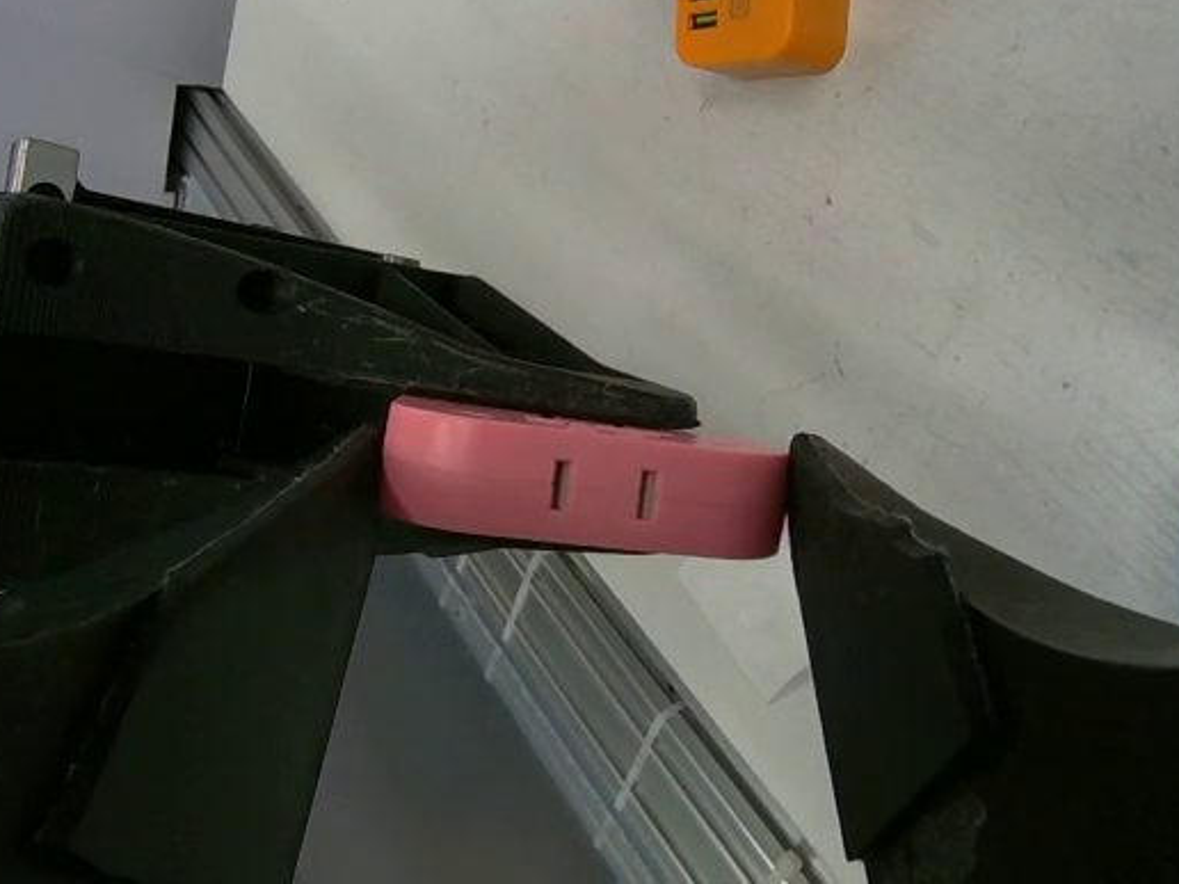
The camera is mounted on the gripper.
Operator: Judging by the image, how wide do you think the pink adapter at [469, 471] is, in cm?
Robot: 1.8 centimeters
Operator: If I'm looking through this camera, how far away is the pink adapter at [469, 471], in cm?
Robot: 13.0 centimeters
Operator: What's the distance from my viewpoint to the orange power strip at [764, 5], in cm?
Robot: 27.8 centimeters
